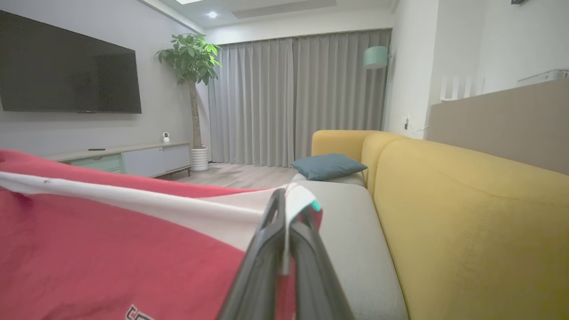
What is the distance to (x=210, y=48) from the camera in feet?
10.482

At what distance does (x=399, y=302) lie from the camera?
0.547m

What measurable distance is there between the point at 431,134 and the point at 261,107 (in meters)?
2.929

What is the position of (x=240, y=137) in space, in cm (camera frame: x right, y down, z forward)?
(-82.5, -74.9, 407.6)

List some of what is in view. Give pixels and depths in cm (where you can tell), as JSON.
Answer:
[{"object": "TV", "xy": [67, 71], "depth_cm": 188.4}, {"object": "plant", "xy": [191, 58], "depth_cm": 303.3}, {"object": "blue cushion", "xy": [328, 165], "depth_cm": 169.2}, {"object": "yellow backrest", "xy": [466, 213], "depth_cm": 39.6}, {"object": "garment", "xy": [110, 258]}]

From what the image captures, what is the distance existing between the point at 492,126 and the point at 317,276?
107.9 cm

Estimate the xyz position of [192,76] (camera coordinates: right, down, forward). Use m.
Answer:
(-1.408, -1.543, 3.312)

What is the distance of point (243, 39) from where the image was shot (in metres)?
3.632

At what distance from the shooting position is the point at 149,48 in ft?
9.122

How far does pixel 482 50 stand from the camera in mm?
1316

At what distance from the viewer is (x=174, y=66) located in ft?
10.249

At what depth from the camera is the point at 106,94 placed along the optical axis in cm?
224.7

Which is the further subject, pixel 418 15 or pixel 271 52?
pixel 271 52

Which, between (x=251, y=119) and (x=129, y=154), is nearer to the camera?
(x=129, y=154)

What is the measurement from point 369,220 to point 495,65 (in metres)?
1.198

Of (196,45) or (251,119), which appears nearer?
(196,45)

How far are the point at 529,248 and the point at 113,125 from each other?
10.452ft

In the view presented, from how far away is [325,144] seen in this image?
282.7 cm
